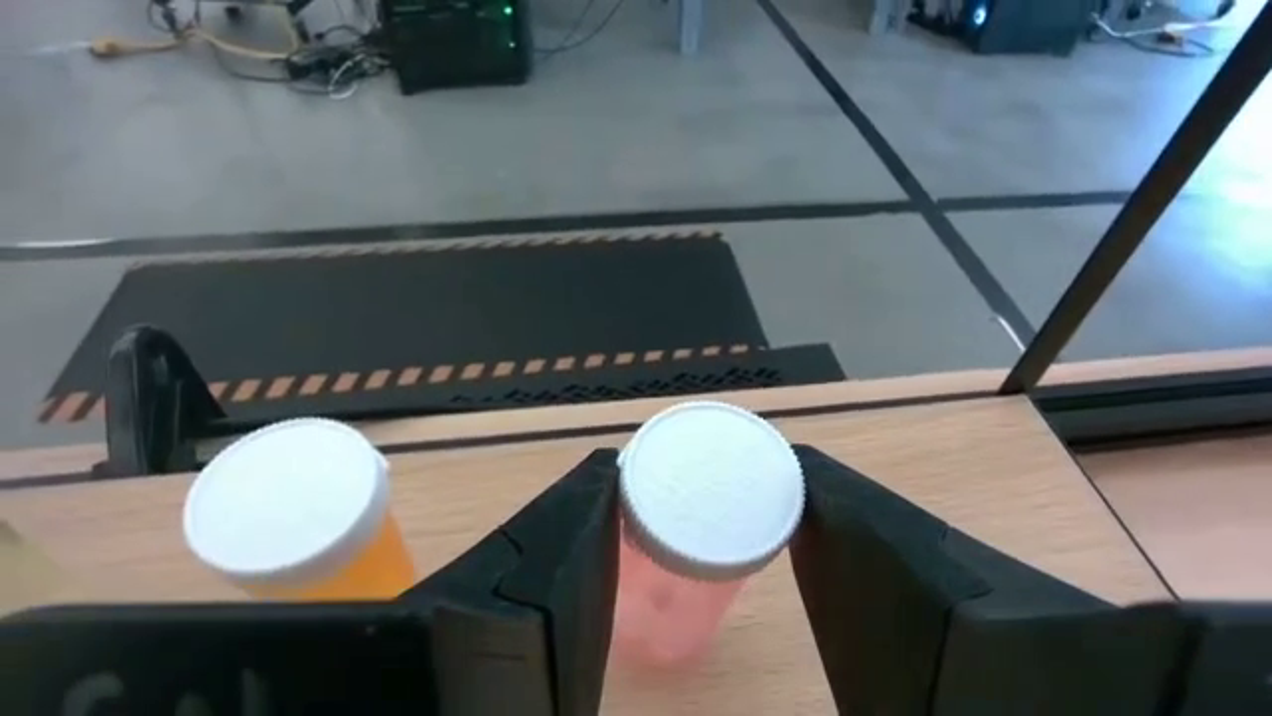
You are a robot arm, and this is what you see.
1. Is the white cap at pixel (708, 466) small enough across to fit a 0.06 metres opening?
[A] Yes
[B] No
A
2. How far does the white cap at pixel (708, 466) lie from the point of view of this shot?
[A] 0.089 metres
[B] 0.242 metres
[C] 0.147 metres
A
